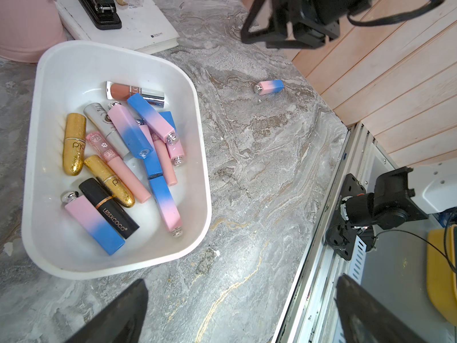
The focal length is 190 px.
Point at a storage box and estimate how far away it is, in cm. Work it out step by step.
Position in the image: (78, 65)
Edges: (112, 274), (128, 50)
Apparent size = √((128 − 112)² + (274 − 50)²) = 225 px
Real size ≈ 24.4 cm
Distance = focal length × real size ÷ apparent size = 190 × 24.4 ÷ 225 = 20.6 cm
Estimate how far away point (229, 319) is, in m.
0.272
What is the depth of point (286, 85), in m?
0.489
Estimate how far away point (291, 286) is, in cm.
33.4
